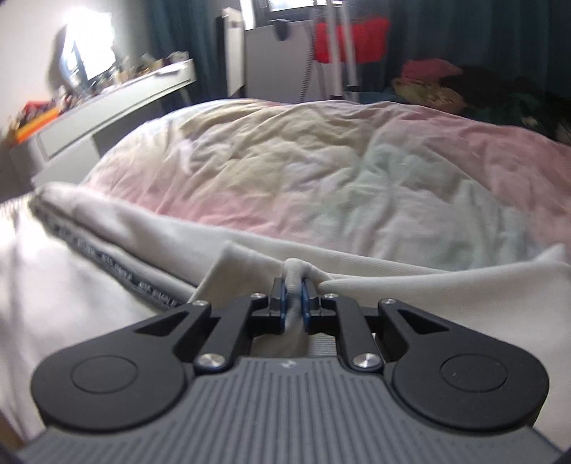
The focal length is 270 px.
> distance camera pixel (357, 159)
The distance from the camera to pixel (357, 159) is 34.1 cm.
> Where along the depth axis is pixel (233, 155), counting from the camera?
Measured from the camera, pixel (233, 155) is 38.7 cm away.
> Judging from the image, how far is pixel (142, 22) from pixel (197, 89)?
The 3D distance between pixel (142, 22) and pixel (197, 89) comes to 77.0 cm.
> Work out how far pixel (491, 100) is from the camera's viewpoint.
Along the camera's viewing axis, pixel (491, 100) is 73.4 cm out.
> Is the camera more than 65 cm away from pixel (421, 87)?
Yes.
